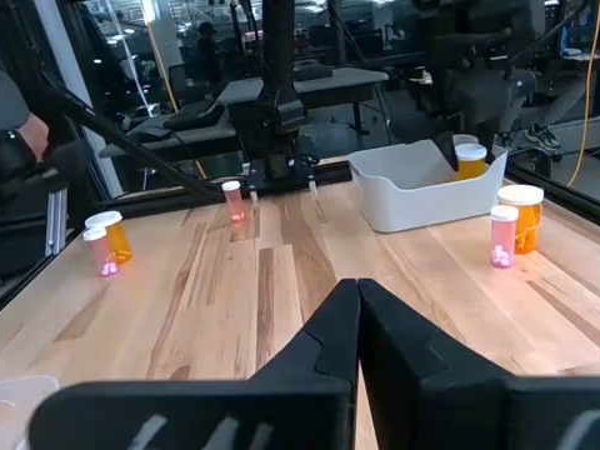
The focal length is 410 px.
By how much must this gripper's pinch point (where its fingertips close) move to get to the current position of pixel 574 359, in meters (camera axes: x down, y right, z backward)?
(0.082, 0.189, -0.181)

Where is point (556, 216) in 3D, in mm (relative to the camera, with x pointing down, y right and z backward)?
(-10, 328, -496)

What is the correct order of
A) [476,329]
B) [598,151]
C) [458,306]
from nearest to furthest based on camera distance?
1. [476,329]
2. [458,306]
3. [598,151]

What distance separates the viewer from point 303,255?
512 millimetres

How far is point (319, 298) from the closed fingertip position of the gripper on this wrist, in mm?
315

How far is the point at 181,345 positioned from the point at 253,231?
0.25m

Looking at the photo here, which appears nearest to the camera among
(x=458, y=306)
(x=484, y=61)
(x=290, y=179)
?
(x=458, y=306)

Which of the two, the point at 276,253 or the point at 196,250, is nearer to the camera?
the point at 276,253

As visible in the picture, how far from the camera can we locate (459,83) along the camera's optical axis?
0.51m

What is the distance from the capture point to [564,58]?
2.12 metres

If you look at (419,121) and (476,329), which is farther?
(419,121)

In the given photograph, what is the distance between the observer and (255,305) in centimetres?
42.5

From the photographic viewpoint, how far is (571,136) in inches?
121.85

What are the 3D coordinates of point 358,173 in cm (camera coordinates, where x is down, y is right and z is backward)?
(-6.9, 7.8, -53.9)

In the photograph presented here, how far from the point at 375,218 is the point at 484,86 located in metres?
0.21

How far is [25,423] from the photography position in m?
0.33

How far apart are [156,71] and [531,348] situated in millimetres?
3759

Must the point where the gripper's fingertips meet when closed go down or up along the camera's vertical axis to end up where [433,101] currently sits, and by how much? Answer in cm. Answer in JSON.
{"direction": "up", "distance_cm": 18.7}

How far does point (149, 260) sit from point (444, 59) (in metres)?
0.47

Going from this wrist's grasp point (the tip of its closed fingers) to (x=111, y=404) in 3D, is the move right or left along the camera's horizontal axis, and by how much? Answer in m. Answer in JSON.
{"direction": "left", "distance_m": 0.033}

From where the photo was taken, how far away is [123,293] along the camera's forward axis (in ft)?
1.63

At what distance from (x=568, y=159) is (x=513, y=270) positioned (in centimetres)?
334.3

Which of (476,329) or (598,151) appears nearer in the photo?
(476,329)

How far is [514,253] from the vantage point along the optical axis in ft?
1.35

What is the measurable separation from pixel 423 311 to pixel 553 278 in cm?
13.8

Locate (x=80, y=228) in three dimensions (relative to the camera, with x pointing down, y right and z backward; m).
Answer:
(0.006, -0.390, -0.740)

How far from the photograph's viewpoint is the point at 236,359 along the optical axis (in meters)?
0.35
